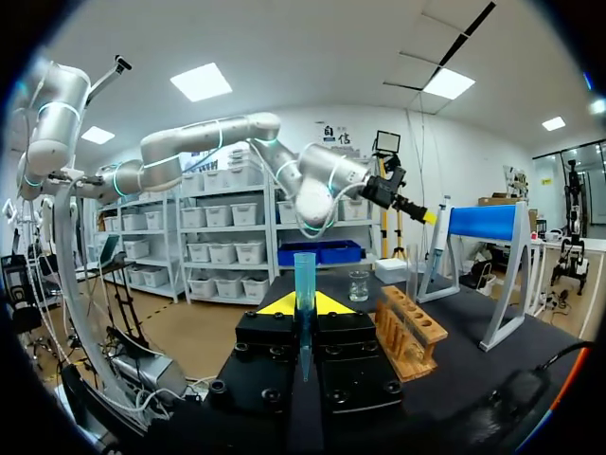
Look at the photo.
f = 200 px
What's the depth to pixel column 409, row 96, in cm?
The depth is 211.5cm.
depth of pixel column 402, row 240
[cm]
Somewhere near 249.0cm.
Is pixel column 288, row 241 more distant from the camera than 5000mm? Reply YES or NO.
NO
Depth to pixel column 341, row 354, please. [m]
Around 0.070m.
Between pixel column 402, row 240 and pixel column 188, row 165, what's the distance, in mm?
I get 3281mm.
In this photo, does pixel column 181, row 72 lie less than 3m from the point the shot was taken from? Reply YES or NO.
YES
